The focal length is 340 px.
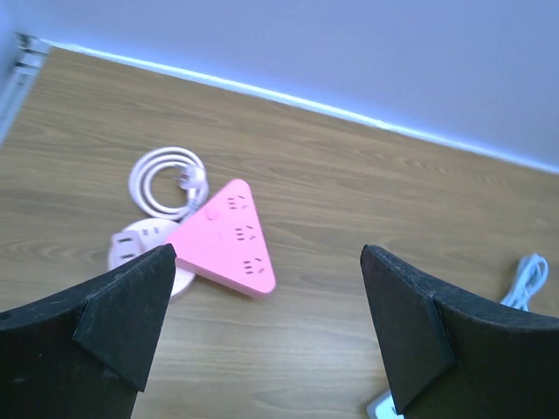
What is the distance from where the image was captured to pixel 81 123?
1.546 ft

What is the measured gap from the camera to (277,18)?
479mm

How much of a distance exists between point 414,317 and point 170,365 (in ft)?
1.178

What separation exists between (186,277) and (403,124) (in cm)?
49.7

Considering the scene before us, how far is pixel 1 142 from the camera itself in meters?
0.429

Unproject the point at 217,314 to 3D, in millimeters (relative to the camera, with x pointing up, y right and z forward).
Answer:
(-123, -79, 419)

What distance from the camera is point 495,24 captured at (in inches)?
18.61

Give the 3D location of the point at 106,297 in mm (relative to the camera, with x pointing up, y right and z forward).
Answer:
(-23, -48, 93)

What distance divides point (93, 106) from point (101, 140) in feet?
0.198

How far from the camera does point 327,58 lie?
53.5cm

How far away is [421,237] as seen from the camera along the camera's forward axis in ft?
1.841

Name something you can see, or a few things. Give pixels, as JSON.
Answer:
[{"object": "coiled white cord", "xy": [166, 180]}]

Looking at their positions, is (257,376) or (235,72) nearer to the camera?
(257,376)

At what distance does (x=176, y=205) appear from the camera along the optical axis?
46.2 cm

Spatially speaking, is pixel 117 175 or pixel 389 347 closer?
pixel 389 347

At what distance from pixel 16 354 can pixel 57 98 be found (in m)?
0.528

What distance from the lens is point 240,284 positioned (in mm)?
385

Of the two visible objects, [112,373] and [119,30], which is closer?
[112,373]
